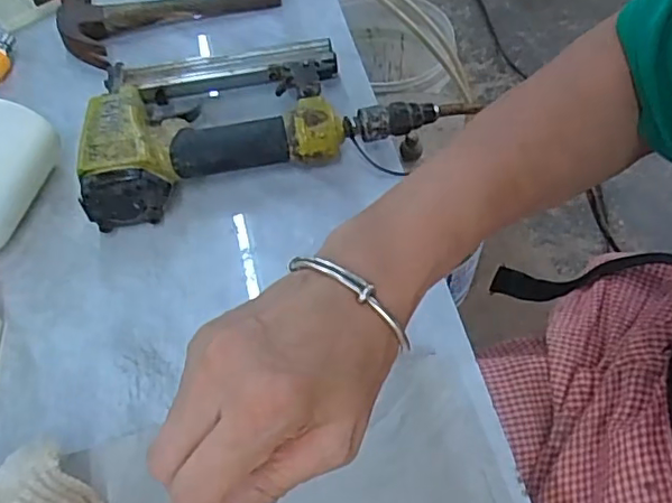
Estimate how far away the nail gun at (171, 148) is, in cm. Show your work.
Edge pixels: (76, 157), (344, 123)
Physical size ≈ 19.6 cm
Size in pixels = √((344 - 76)² + (157 - 123)²) = 270 px
Focal length ≈ 630 px
Depth = focal length × physical size / size in pixels = 630 × 19.6 / 270 = 45.7 cm
